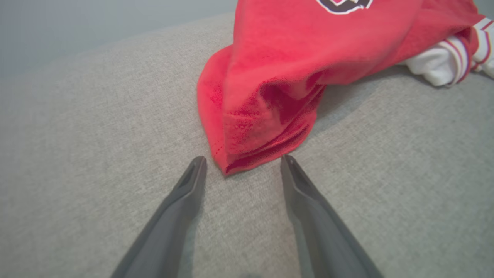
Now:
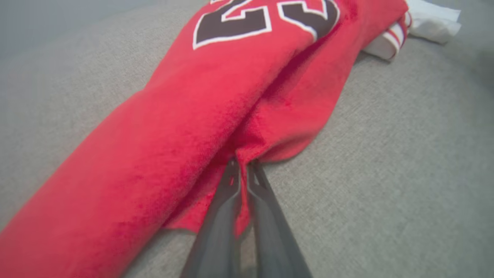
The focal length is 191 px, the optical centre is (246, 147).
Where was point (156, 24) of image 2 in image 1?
[201, 45]
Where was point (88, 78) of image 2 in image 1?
[127, 106]
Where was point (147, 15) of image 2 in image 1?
[189, 33]
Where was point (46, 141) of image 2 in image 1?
[73, 185]
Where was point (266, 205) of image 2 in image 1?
on the gripper
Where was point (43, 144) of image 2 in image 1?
[69, 189]
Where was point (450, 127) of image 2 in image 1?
out of view
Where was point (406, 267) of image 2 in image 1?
out of view
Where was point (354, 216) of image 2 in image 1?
out of view
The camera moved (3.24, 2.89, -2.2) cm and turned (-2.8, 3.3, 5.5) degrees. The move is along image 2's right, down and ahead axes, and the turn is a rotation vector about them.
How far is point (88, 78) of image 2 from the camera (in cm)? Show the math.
Match in image 1: (127, 106)
Lens distortion: too large to triangulate
Depth ~ 15.1 cm
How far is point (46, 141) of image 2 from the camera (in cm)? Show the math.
Match in image 1: (73, 185)
Lens distortion: too large to triangulate
Depth ~ 11.5 cm
